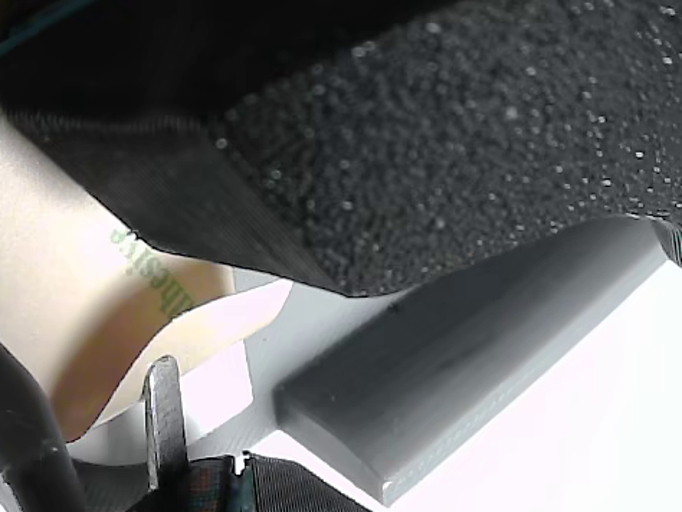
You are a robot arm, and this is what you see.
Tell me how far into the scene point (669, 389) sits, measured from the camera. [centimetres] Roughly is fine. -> It's about 47 centimetres away.
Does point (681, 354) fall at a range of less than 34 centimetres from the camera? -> No.
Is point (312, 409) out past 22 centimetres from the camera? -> No.
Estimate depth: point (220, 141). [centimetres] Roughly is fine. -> The camera is 6 centimetres from point (220, 141).
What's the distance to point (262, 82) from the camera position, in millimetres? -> Maybe 60 millimetres.
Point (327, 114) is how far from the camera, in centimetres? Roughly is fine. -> I'd estimate 6 centimetres.
